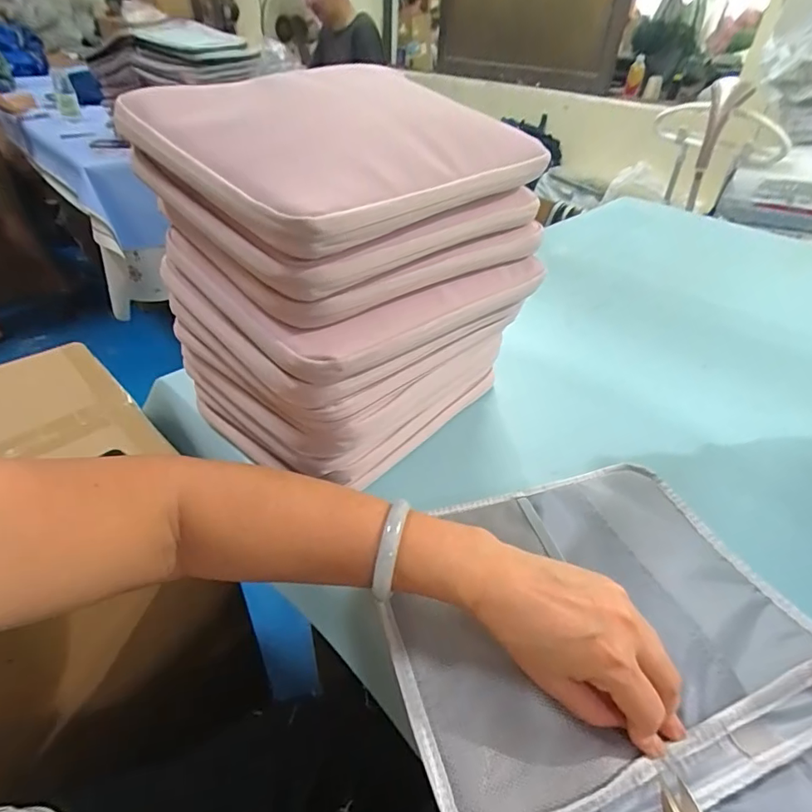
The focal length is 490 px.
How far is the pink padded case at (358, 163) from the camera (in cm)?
37.2
